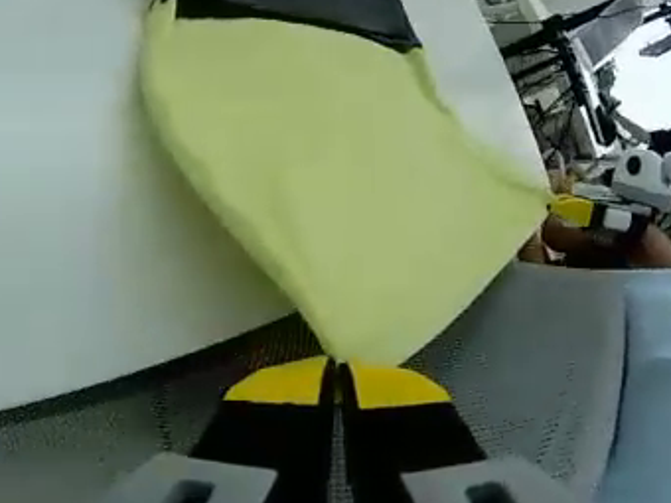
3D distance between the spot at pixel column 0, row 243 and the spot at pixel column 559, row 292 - 13.9 inches.
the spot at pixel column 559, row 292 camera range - 11.5 inches.
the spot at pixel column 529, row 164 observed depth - 26.2 inches.
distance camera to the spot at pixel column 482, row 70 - 24.0 inches.
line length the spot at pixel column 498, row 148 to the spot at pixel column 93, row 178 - 20.9 inches.
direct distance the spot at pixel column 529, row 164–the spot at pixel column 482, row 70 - 7.3 inches.
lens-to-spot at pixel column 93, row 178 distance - 6.6 inches.
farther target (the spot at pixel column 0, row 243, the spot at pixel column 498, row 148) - The spot at pixel column 498, row 148.
